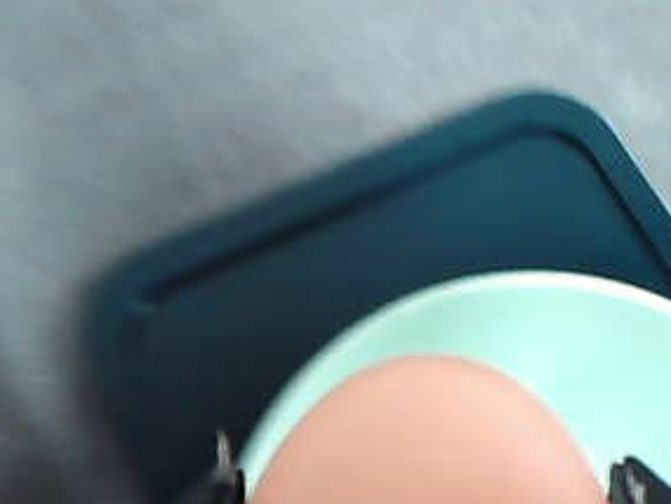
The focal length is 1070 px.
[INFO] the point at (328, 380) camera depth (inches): 9.2
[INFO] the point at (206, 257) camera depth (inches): 12.0
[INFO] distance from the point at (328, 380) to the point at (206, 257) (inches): 3.2
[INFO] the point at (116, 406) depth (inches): 11.3
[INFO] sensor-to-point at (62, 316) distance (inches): 11.9
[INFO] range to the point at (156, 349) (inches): 11.6
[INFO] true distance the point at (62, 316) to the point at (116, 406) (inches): 1.3
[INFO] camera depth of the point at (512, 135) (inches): 12.7
